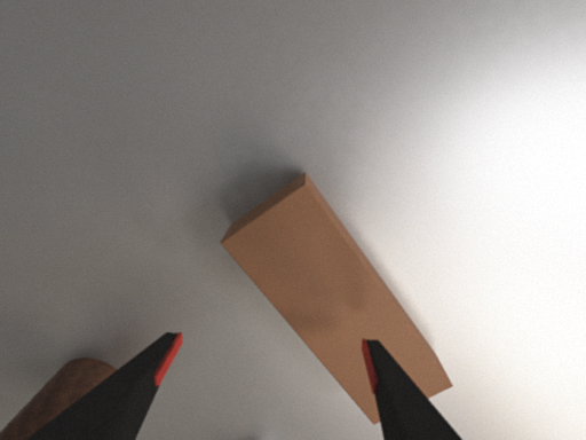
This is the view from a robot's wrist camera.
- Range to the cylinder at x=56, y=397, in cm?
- 18.5 cm
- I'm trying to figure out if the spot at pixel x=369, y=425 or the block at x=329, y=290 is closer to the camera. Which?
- The block at x=329, y=290
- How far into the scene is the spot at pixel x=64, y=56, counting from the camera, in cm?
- 15.8 cm
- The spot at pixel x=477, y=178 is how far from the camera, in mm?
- 169 mm
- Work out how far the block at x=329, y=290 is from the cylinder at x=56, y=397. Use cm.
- 16.7 cm
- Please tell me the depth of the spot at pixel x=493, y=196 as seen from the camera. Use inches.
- 6.7 in
